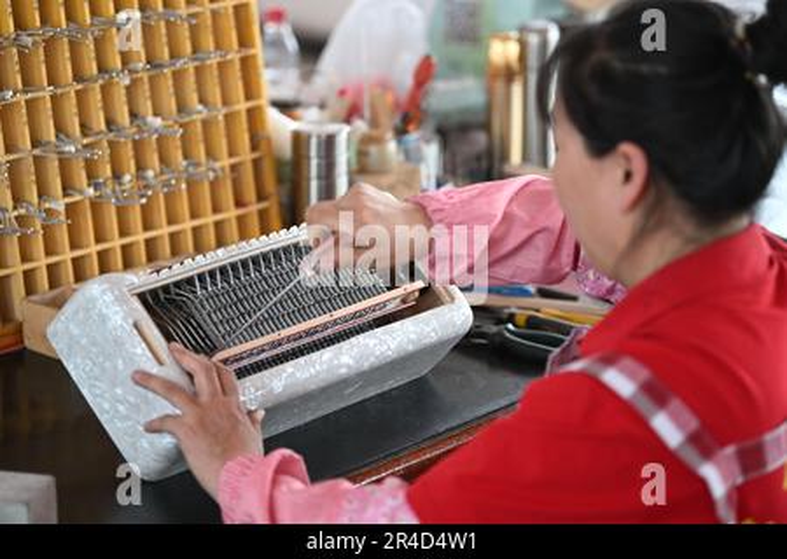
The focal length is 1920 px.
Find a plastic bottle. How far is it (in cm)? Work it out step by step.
Pixel: (280, 58)
Endpoints: (275, 7), (287, 107)
Span in the image = √((287 − 275)² + (107 − 7)²) = 101 px
Actual span ≈ 16.0 cm
Depth = focal length × actual span / span in the image = 1920 × 16.0 / 101 = 304.2 cm
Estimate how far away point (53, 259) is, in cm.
200.6
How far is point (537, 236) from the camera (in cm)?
188.6
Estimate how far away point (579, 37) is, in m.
1.529
